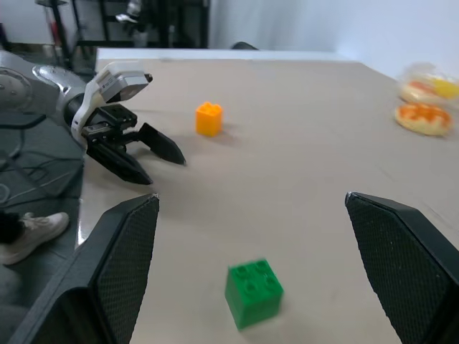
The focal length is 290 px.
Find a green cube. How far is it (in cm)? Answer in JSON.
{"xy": [254, 292], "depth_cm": 18.6}
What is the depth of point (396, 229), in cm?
7.3
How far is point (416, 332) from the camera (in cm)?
6.7
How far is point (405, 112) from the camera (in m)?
0.534
